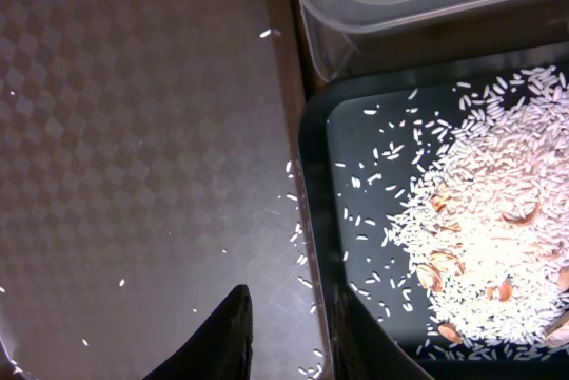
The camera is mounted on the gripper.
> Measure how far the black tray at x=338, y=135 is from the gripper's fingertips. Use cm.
11.7
